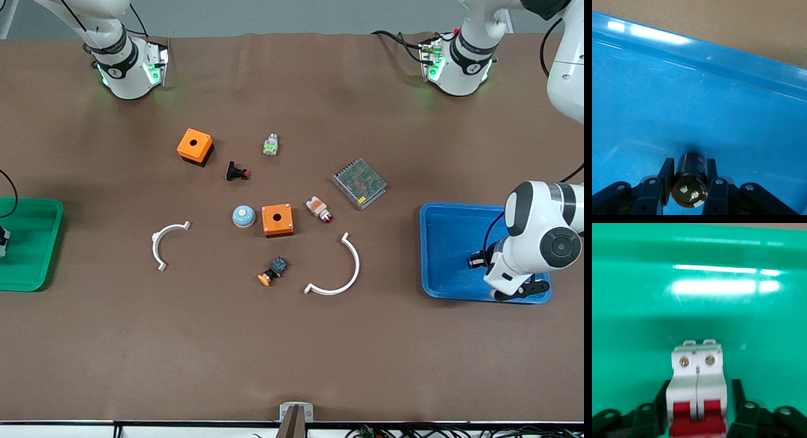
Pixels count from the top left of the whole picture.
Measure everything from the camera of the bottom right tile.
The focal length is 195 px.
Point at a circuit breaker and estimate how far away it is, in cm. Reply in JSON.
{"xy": [697, 391], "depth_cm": 11.5}
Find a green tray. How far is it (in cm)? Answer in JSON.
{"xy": [714, 252], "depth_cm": 16.0}
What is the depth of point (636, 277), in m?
0.171
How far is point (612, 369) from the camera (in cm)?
17.5
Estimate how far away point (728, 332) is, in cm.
17.6
